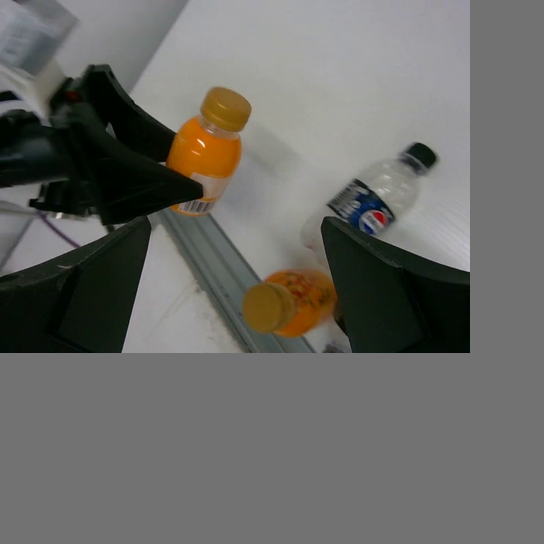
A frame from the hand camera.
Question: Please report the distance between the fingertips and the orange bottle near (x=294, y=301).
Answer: approx. 14.3 cm

